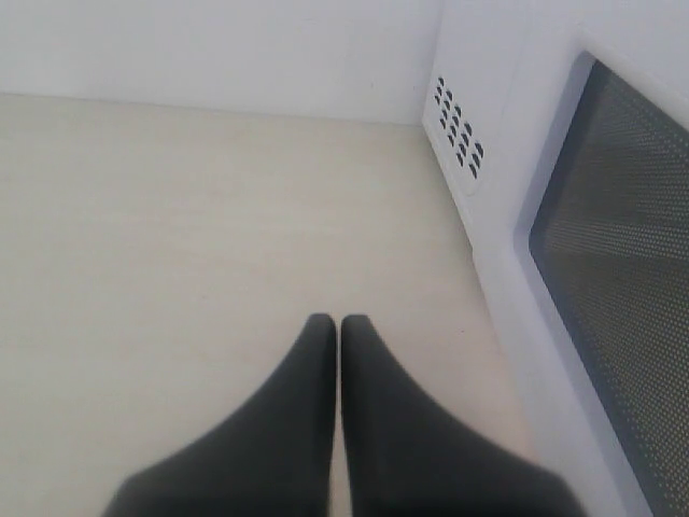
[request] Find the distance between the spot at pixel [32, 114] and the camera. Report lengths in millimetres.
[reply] The range from the camera to the spot at pixel [32, 114] is 623 mm.
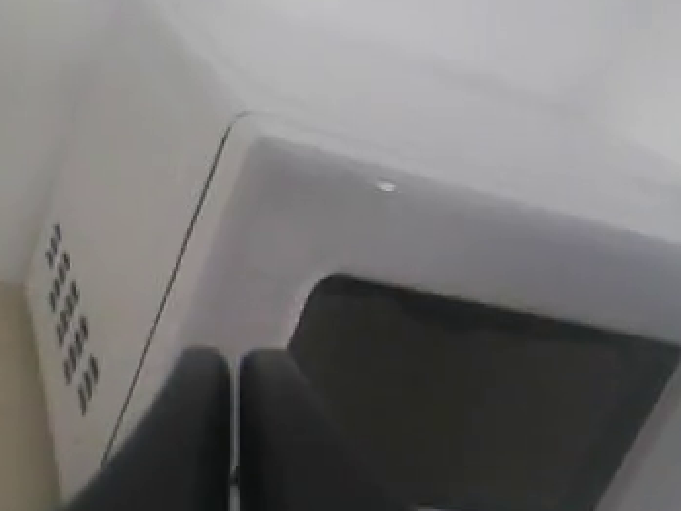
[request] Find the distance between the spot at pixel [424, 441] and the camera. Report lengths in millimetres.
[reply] The range from the camera to the spot at pixel [424, 441] is 495 mm.
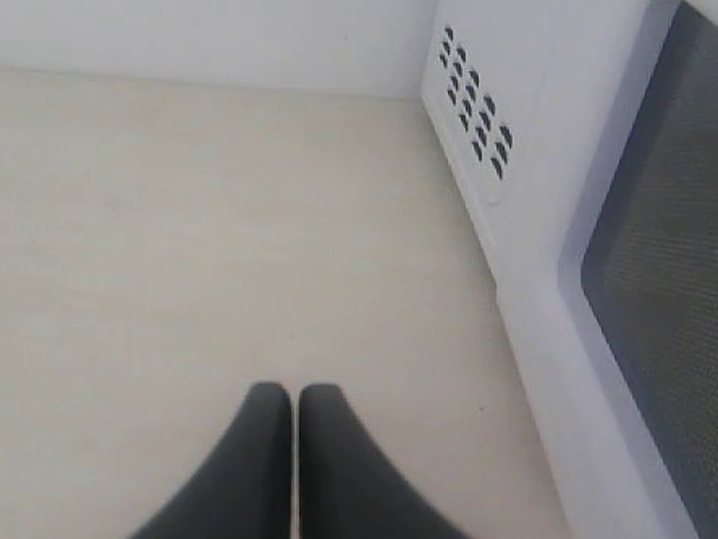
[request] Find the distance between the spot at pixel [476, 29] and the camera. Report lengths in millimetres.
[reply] The range from the camera to the spot at pixel [476, 29] is 531 mm.
